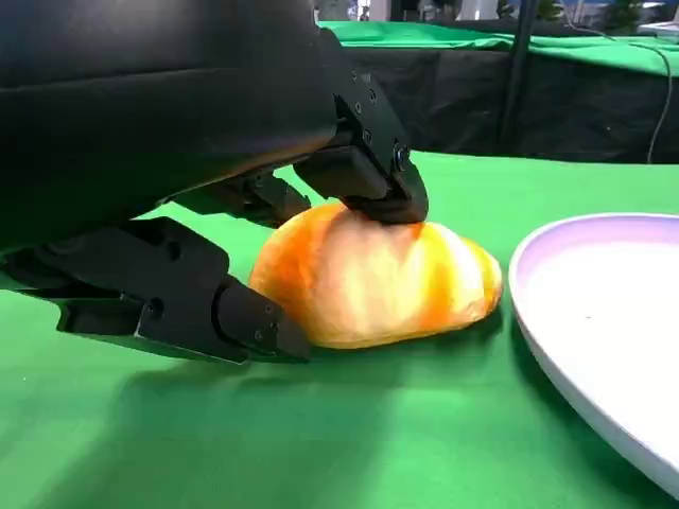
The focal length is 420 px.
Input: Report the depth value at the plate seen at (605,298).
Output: roughly 0.192 m
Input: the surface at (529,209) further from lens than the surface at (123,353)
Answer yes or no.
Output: yes
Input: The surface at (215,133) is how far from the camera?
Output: roughly 0.064 m
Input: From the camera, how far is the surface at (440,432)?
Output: roughly 0.131 m
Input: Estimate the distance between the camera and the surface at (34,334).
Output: roughly 0.175 m
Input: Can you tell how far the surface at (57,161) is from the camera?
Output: roughly 0.052 m
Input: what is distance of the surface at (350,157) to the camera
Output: roughly 0.111 m
